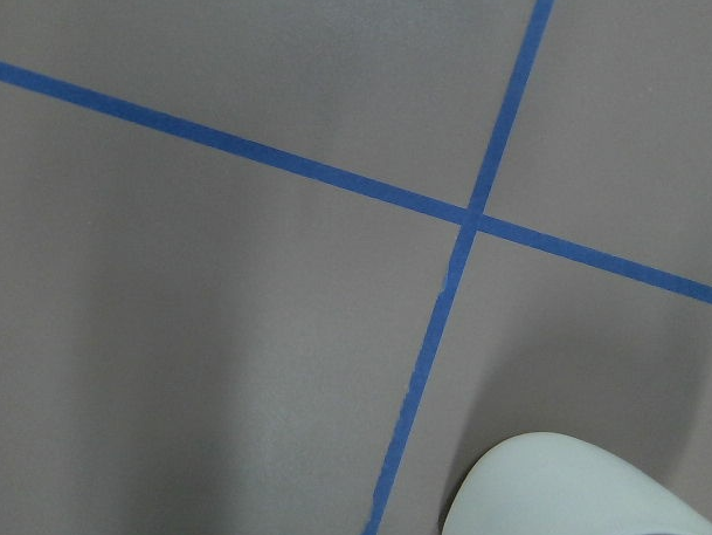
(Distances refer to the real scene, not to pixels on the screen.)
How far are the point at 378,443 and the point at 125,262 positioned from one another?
184 millimetres

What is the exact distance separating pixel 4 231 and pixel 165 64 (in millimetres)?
129

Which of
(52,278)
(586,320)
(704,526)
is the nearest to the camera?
(704,526)

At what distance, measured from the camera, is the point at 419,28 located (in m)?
0.305

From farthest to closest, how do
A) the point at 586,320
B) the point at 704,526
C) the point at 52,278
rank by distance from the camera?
1. the point at 586,320
2. the point at 52,278
3. the point at 704,526

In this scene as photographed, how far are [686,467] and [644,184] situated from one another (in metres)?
0.187

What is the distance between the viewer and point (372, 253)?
0.319 metres

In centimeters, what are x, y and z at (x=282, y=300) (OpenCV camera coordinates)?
(-4.3, 1.9, 31.8)

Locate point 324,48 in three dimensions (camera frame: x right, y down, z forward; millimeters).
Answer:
(-18, -122, 303)

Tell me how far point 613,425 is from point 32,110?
1.283 ft

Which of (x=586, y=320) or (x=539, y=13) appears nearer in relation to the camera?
(x=539, y=13)

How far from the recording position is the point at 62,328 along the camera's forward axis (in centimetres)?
30.9

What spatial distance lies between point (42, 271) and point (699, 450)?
42.0 centimetres

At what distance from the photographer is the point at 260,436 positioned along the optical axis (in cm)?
32.6

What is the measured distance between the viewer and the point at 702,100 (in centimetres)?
32.3

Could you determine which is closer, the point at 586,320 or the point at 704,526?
the point at 704,526

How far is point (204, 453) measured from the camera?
32.4cm

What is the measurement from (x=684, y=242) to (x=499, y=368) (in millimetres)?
137

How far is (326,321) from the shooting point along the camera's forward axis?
321mm

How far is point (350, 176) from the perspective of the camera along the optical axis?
31.2 cm

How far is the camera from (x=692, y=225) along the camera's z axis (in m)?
0.332

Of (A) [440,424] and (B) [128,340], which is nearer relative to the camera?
(B) [128,340]

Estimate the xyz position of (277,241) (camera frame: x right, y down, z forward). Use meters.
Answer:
(-0.045, -0.015, 0.313)
